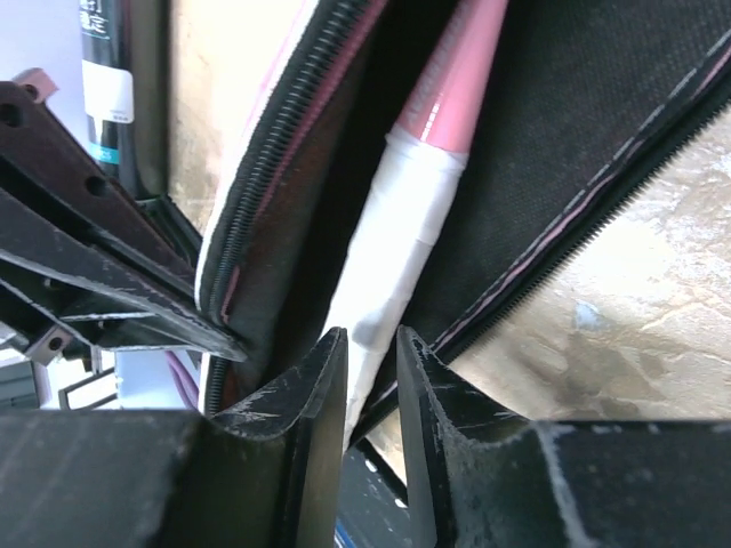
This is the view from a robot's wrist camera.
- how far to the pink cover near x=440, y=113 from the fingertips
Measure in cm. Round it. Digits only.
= 7
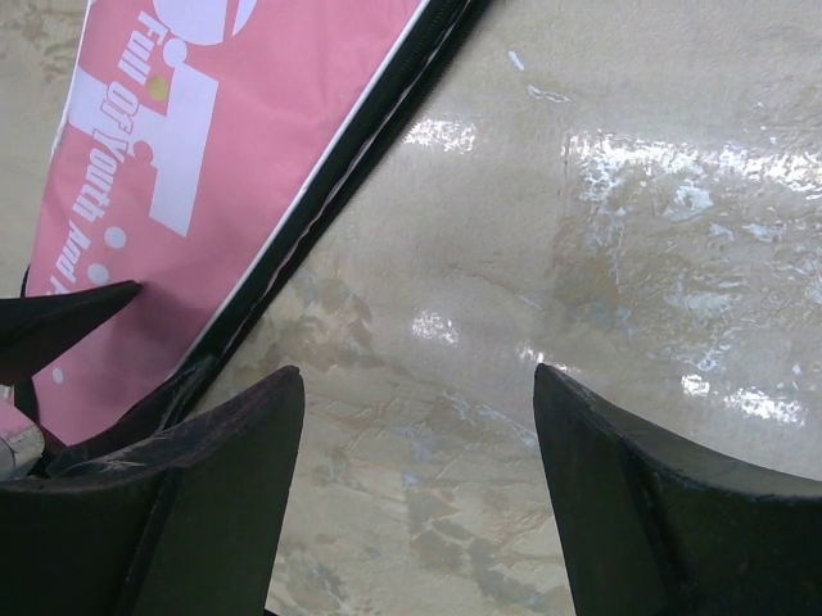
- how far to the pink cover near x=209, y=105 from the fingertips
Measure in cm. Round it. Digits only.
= 18
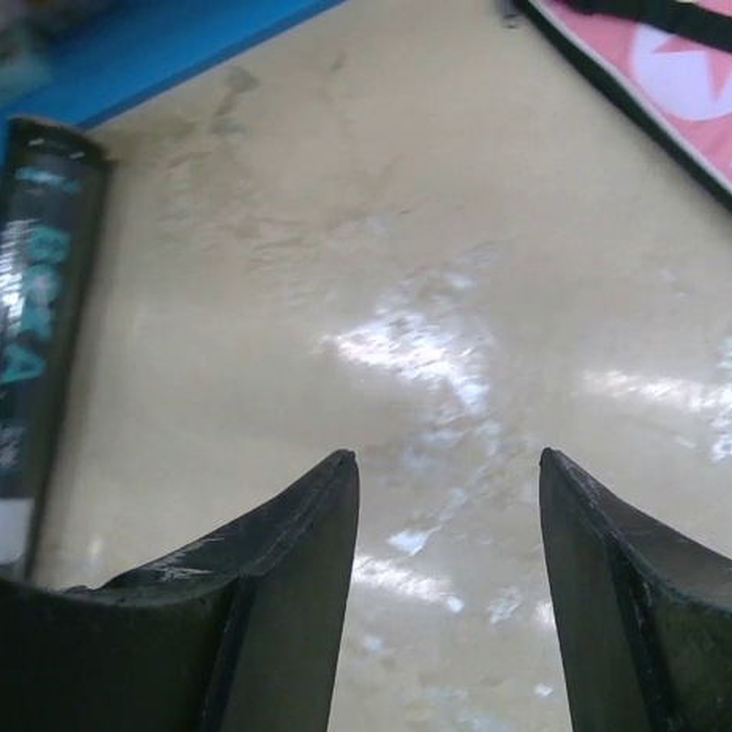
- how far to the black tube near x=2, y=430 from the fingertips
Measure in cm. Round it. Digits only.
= 43
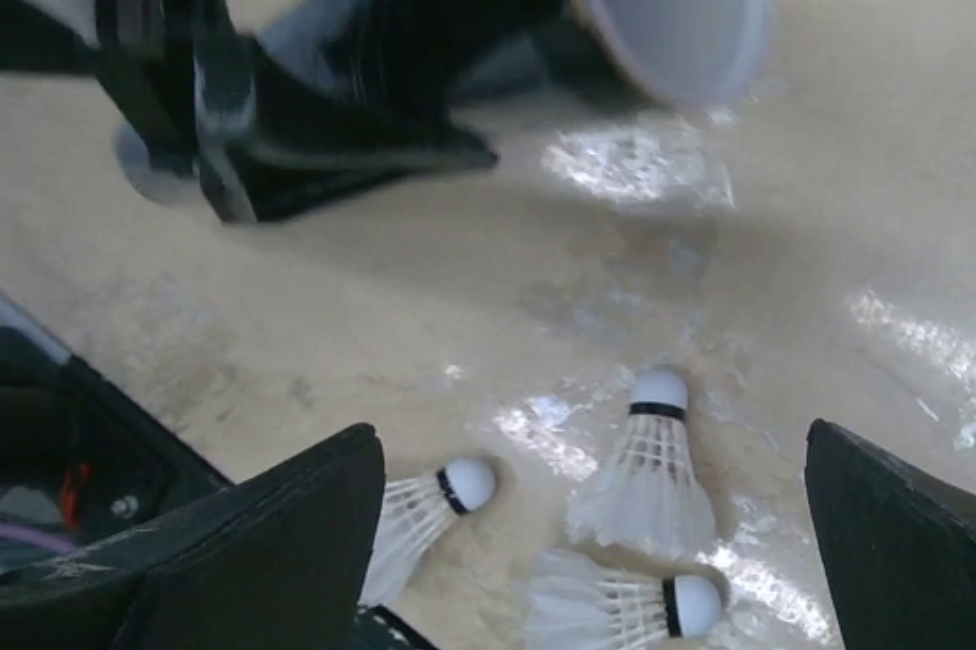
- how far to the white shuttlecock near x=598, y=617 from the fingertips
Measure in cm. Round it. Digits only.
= 19
